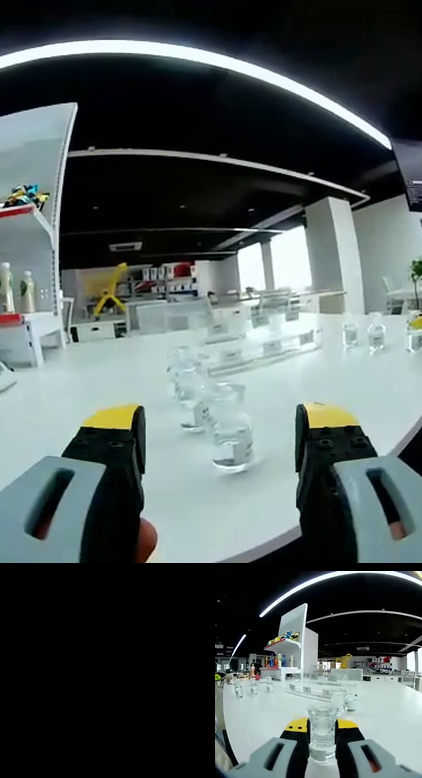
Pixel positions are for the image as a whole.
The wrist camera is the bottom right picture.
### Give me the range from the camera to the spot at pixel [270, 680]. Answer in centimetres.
50.5 cm

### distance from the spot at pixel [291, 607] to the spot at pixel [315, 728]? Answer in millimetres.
3149 mm

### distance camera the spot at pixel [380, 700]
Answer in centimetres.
34.3 cm

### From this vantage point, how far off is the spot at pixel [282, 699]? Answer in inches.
15.4 in

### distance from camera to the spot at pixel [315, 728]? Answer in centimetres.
9.4 cm

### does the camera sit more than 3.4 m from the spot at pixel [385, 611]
No

